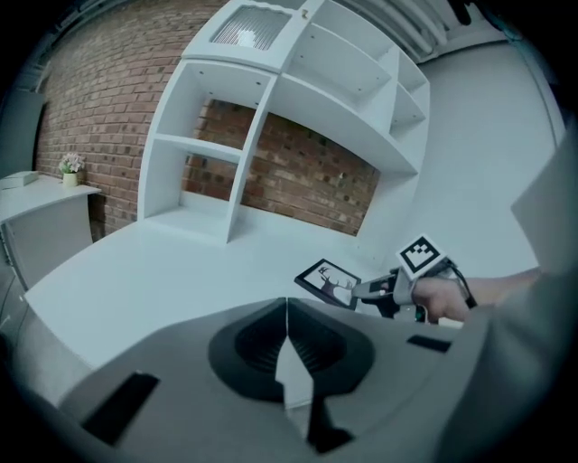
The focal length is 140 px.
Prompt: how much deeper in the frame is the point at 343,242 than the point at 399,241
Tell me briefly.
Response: by 8.8 in

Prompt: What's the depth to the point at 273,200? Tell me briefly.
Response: 26.7 in or so.

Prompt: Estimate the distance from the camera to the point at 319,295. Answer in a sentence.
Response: That's 11.2 in.

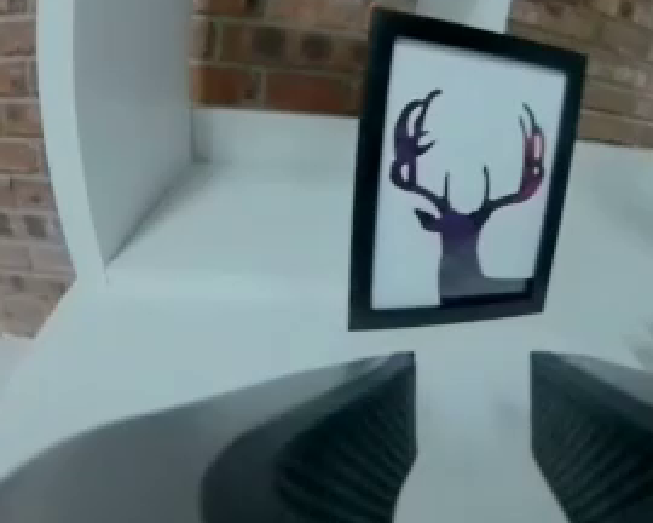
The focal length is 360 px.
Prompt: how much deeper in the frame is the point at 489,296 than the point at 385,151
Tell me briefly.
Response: by 1.7 in

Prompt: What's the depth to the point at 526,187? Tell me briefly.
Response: 8.5 in or so.

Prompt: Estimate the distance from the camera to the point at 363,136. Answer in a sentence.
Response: That's 8.1 in.

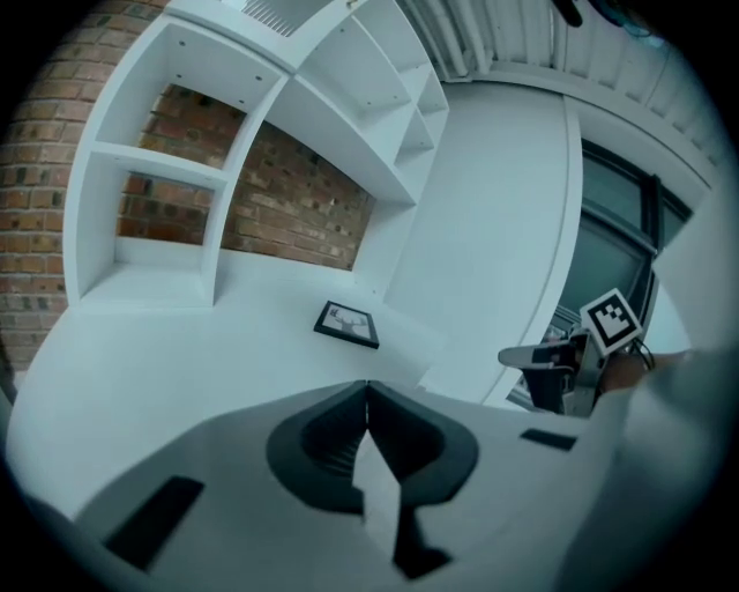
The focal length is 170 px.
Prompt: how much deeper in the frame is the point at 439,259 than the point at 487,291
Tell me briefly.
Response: by 5.0 in

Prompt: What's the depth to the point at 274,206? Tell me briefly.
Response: 22.5 in or so.

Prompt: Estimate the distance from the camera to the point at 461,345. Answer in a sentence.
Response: That's 35.3 in.

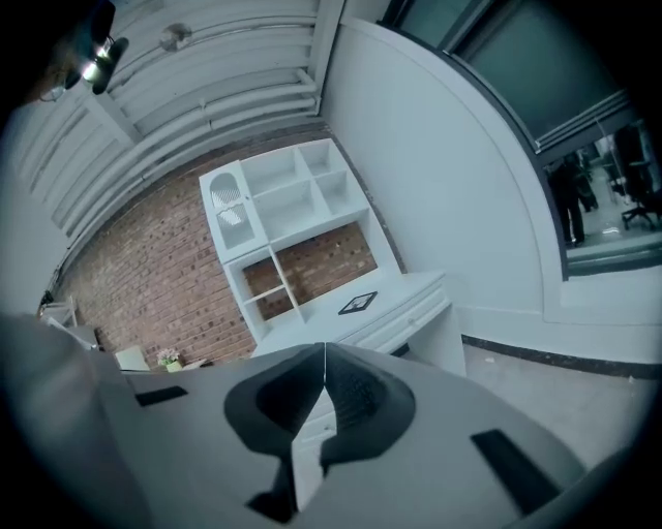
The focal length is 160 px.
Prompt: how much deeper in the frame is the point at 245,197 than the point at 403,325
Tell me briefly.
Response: by 10.0 in

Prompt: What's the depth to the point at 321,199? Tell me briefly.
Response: 37.4 in or so.

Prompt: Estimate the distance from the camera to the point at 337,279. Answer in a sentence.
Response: That's 48.7 in.

